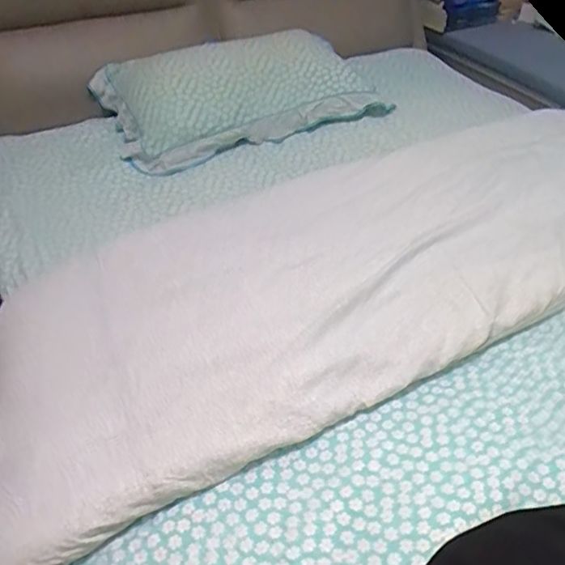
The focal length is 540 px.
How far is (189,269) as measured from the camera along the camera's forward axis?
39.25 inches

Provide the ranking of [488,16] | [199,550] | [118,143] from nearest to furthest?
[199,550] < [118,143] < [488,16]

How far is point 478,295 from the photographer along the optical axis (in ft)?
3.055

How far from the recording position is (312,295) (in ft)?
3.069

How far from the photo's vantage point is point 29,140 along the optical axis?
1518 millimetres

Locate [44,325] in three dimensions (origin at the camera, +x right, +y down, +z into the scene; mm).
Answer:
(-443, 80, 1001)

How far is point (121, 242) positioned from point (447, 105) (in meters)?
1.067

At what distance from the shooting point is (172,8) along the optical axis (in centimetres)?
166.8

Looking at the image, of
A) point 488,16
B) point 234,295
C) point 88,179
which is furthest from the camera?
point 488,16

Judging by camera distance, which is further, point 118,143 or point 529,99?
point 529,99

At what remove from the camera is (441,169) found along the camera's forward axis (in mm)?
1272

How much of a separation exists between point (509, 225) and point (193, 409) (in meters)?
0.719

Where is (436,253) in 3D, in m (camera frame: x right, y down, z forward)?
(0.291, -0.054, 1.015)

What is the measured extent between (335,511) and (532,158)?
3.268ft

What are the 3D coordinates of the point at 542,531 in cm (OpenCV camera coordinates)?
(31.5, 30.1, 65.1)

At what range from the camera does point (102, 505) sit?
67.1 centimetres

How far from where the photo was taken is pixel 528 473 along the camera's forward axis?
726 mm

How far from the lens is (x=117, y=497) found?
67.3cm

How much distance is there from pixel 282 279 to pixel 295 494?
38.2cm

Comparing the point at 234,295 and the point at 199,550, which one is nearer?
the point at 199,550

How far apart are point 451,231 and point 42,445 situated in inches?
32.30

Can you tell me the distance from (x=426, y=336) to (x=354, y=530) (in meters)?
0.334

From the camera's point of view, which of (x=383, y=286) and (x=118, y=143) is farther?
(x=118, y=143)
